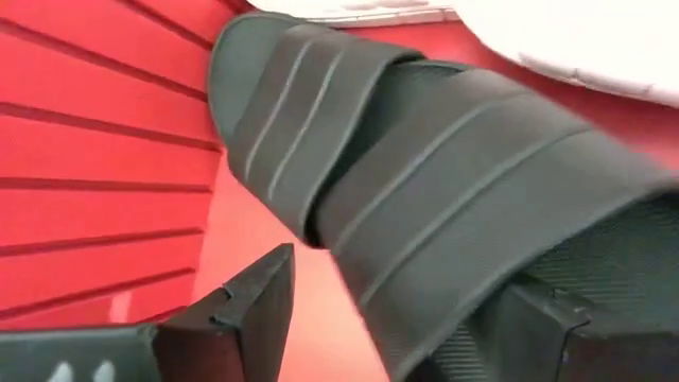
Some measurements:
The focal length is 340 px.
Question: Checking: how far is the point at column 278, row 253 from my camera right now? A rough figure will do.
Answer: The estimated depth of the point at column 278, row 253 from the camera is 9 cm.

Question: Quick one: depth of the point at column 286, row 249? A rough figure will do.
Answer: From the look of it, the point at column 286, row 249 is 10 cm from the camera.

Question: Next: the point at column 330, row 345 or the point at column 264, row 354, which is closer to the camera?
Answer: Between the point at column 330, row 345 and the point at column 264, row 354, the one more in the foreground is the point at column 264, row 354.

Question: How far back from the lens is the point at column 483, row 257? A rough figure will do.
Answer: The distance from the camera to the point at column 483, row 257 is 8 cm.

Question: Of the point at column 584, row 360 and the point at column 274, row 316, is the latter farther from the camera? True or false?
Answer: True.

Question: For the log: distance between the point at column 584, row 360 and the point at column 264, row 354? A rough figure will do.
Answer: The distance of the point at column 584, row 360 from the point at column 264, row 354 is about 6 cm.

